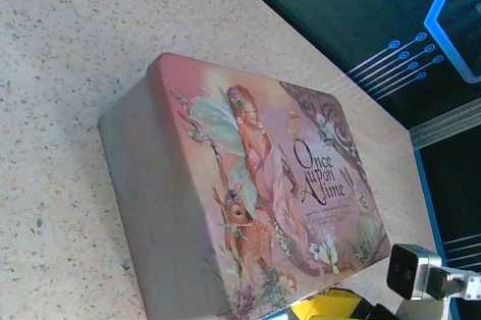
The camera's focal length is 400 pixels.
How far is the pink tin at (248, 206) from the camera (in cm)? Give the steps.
Real span ≈ 17.6 cm
Edges: (211, 65), (276, 311)
Span in pixels = sqrt((276 - 211)^2 + (311 - 65)^2) = 254 px
Depth = focal length * real span / span in pixels = 400 * 17.6 / 254 = 27.7 cm
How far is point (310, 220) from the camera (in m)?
0.312
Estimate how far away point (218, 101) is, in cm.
27.5
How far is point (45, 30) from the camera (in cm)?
29.6
